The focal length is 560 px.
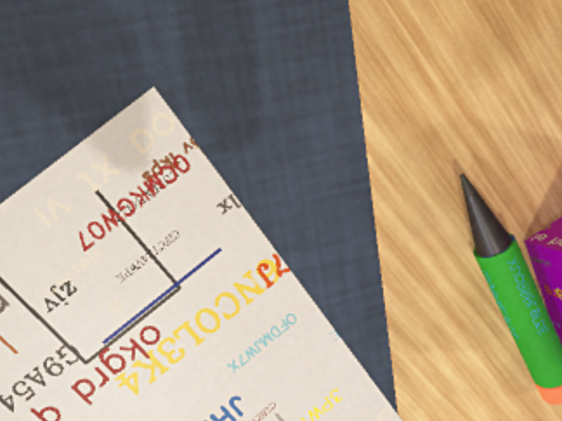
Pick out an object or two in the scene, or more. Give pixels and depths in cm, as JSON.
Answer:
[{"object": "marker", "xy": [519, 300], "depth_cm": 21.5}]

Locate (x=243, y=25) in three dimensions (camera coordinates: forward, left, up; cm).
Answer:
(18.4, 1.2, 5.7)

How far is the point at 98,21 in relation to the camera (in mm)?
171

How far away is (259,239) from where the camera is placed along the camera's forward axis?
195 millimetres

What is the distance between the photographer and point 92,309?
18.1 centimetres

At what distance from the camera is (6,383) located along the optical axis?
0.575 ft

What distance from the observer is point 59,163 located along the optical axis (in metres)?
0.172

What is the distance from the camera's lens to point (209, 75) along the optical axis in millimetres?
182

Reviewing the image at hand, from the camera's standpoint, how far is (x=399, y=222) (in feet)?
0.694

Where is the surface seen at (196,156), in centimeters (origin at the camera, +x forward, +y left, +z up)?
(18.4, 2.7, 1.7)

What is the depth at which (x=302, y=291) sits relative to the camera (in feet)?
0.665
